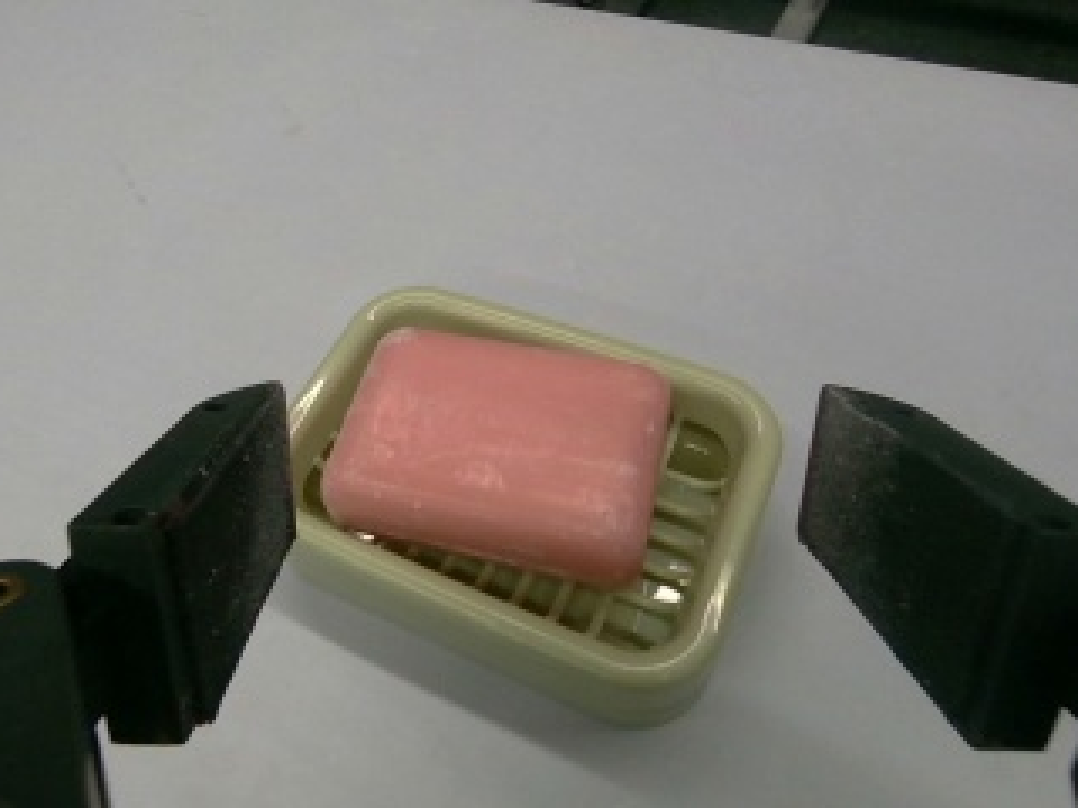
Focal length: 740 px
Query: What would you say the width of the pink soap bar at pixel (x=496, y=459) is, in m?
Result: 0.052 m.
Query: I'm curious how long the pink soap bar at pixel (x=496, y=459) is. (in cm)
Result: 7.3 cm.
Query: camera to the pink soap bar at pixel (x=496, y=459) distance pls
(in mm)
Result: 166 mm.
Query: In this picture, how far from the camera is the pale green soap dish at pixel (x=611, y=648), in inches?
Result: 6.2 in.
